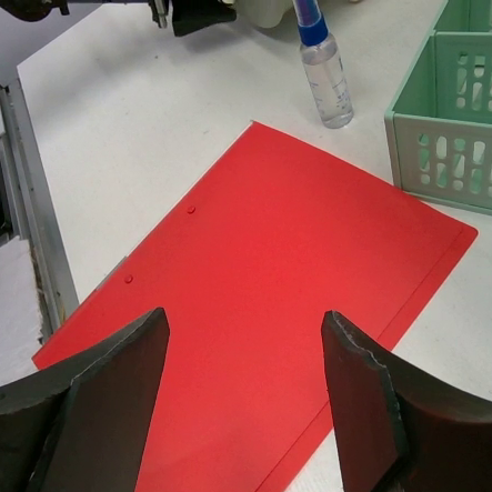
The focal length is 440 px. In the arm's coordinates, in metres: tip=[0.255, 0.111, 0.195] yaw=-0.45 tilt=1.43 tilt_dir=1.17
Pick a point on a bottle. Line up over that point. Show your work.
Bottle: at (320, 49)
Going straight down, the gripper lands at: (336, 425)
Offset right in the image ≈ 0.025 m (measured in the arm's xy plane; from this camera angle, the point appears left of the landing spot)
Offset up in the image ≈ 0.277 m
Image right, in the arm's axes = (cos(yaw), sin(yaw)) = (cos(-0.45), sin(-0.45)) = (0.900, -0.435)
Image up, in the arm's axes = (-sin(yaw), cos(yaw)) = (0.435, 0.900)
Move = offset right × image right + offset up × image up = 0.025 × (0.900, -0.435) + 0.277 × (0.435, 0.900) = (0.143, 0.238) m
Target = tip + move = (0.255, 0.111) + (0.143, 0.238) = (0.398, 0.349) m
Length of the move = √(0.143² + 0.238²) = 0.278 m
Lined up before moving (within 0.02 m)? 0.278 ≥ 0.02, so no
